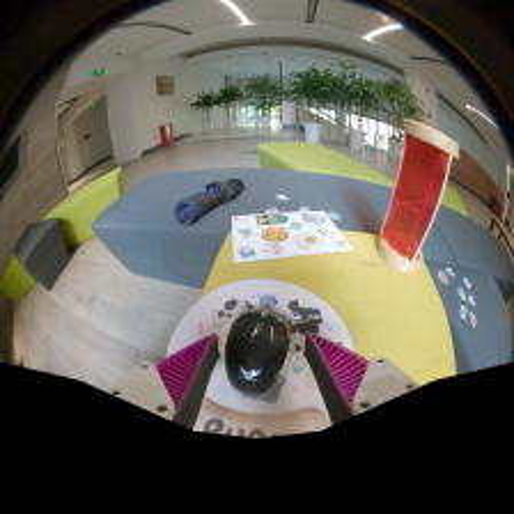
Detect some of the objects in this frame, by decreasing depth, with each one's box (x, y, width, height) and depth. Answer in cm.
green potted plant: [190, 89, 26, 42]; 464.0 cm
green potted plant: [216, 85, 27, 43]; 450.2 cm
green potted plant: [246, 73, 36, 53]; 425.2 cm
red fire extinguisher box: [158, 124, 16, 23]; 406.9 cm
yellow-green bench: [257, 142, 211, 74]; 95.9 cm
folded blue umbrella: [174, 179, 69, 48]; 48.9 cm

